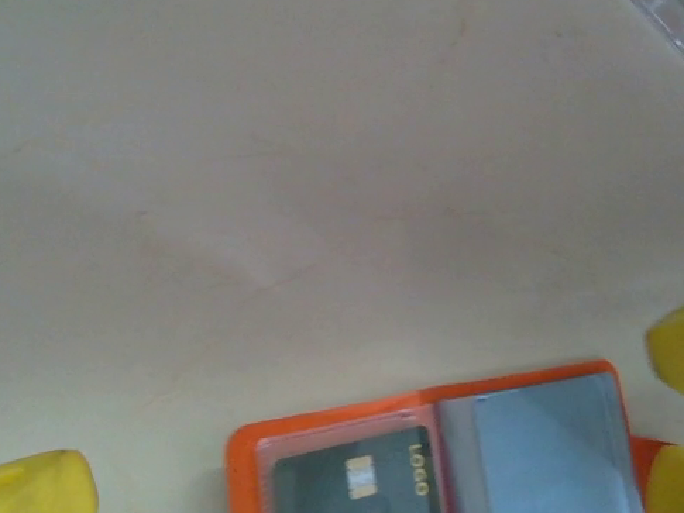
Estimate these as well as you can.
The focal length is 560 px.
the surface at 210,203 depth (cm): 18.8
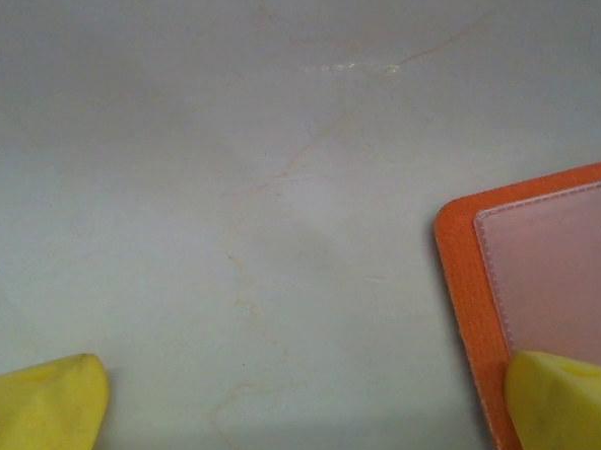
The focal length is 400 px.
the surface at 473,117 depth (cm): 10.9
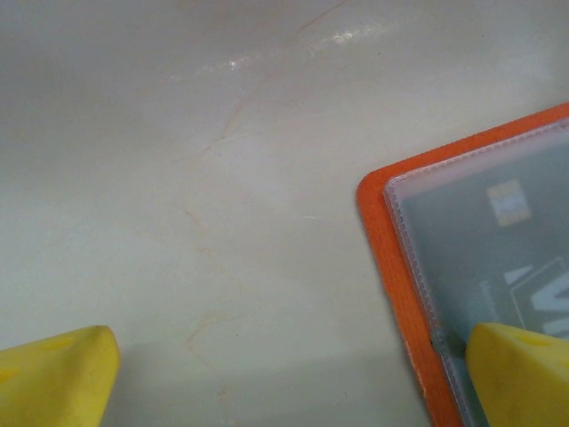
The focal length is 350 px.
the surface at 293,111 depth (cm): 10.6
